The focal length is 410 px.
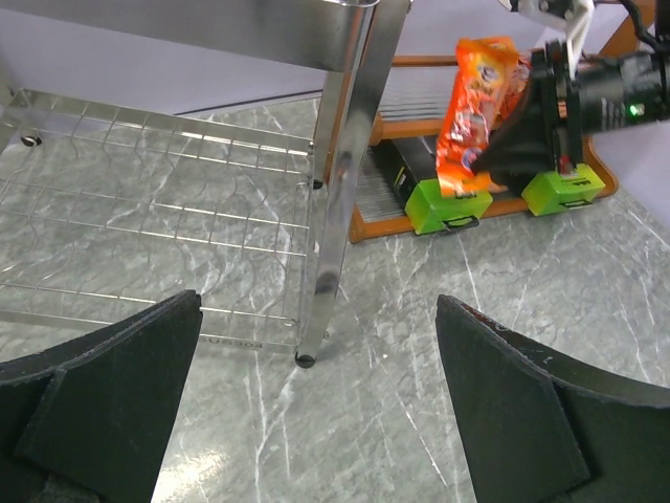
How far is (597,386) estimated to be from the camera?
0.227 feet

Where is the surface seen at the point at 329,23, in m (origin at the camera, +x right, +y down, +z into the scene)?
(-0.002, -0.095, 0.168)

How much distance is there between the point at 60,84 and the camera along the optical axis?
52.2 centimetres

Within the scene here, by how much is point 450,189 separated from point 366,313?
0.590 feet

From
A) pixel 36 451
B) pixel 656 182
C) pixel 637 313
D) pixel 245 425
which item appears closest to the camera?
pixel 36 451

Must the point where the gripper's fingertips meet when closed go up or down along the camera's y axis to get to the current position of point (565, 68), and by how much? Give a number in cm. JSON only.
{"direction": "up", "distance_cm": 16.5}

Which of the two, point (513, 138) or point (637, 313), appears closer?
point (513, 138)

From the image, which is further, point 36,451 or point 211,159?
point 211,159

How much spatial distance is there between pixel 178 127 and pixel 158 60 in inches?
4.29

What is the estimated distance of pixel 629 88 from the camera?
0.319 meters

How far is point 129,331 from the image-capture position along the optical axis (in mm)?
101

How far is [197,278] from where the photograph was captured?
488 millimetres

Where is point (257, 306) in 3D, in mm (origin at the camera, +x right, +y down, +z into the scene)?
(-90, 62, 483)

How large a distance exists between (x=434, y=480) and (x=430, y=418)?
6.1cm

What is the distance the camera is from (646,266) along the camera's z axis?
64.5cm

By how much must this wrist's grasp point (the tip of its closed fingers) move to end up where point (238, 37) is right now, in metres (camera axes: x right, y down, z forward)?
(-0.034, -0.109, 0.022)

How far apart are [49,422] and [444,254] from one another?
1.802 ft

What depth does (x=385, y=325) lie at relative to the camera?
501mm

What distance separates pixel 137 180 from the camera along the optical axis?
1.792 ft

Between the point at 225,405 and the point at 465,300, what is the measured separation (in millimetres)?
326

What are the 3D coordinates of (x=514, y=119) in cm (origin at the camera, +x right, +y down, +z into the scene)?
(16.6, -12.3, 37.5)

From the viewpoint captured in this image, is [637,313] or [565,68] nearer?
[565,68]

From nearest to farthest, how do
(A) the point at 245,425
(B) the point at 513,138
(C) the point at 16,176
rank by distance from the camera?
(B) the point at 513,138 < (A) the point at 245,425 < (C) the point at 16,176

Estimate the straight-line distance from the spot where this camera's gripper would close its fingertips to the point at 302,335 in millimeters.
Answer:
264

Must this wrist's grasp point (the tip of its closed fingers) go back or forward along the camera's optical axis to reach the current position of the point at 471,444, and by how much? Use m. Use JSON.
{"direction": "back", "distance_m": 0.040}

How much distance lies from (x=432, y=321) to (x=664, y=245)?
18.60 inches

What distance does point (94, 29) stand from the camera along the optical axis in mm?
492
